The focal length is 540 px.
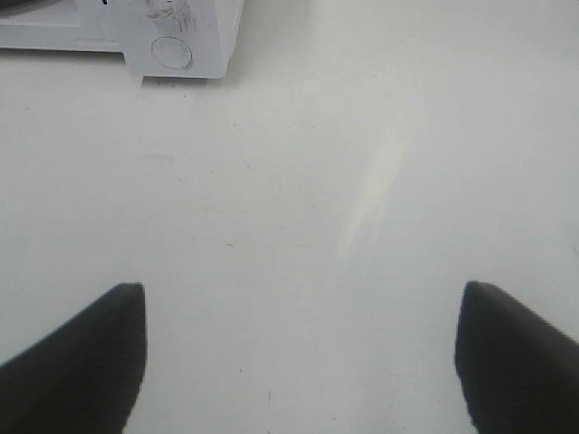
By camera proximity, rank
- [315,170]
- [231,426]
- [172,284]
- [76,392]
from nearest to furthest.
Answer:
[76,392] → [231,426] → [172,284] → [315,170]

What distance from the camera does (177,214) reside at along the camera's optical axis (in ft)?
1.431

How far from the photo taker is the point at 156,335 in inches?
14.81

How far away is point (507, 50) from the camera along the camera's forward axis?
1.832ft

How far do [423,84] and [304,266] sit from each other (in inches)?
9.50

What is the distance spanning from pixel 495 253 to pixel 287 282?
0.159 metres

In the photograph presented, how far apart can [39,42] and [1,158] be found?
115 millimetres

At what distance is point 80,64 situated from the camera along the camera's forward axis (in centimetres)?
55.1

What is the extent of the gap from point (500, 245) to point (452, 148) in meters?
0.105

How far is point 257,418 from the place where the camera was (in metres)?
0.343

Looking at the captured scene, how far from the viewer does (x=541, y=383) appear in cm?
8.7

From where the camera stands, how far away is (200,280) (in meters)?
0.400

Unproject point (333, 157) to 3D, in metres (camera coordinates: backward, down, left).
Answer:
(-0.471, -0.053, -0.038)

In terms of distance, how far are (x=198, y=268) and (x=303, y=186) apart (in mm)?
111

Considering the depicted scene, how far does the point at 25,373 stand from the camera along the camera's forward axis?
0.082 metres

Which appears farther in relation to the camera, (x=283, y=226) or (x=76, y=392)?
(x=283, y=226)

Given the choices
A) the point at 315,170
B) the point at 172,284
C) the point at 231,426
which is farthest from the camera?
the point at 315,170

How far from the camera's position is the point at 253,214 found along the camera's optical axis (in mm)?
435

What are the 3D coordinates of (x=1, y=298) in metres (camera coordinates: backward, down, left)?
(-0.396, 0.057, 0.203)

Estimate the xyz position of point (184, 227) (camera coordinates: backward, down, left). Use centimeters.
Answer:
(-42.8, 0.8, 8.3)

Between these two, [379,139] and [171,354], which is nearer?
[171,354]

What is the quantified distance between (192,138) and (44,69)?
7.36 inches

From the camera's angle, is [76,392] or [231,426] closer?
[76,392]
